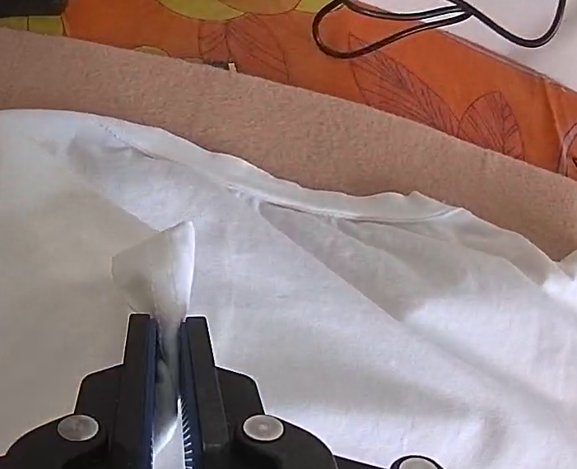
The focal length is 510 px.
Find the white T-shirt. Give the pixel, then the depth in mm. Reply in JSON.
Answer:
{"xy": [360, 366], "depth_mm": 157}

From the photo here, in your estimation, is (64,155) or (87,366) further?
(64,155)

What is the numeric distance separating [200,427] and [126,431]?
12 mm

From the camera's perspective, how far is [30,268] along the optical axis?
5.29 inches

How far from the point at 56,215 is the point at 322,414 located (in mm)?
103

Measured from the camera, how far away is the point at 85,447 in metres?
0.067

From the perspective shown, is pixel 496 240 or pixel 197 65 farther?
pixel 197 65

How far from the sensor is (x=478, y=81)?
0.268 m

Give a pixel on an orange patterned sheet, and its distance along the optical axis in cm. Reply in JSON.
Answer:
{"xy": [443, 70], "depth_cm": 26.3}

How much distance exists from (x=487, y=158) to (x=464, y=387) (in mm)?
118

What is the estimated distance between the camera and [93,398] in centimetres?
8.3

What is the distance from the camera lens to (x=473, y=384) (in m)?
0.160

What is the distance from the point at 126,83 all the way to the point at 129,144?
4.3 cm

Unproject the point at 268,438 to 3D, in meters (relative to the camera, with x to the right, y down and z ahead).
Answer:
(-0.002, 0.032, 0.075)

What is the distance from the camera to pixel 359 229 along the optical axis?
185 millimetres

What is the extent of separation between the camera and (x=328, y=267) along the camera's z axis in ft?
0.558

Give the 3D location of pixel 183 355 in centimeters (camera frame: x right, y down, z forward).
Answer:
(-2.1, 2.5, 9.9)

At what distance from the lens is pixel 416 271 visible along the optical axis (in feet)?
0.568

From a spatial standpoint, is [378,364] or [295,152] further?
[295,152]
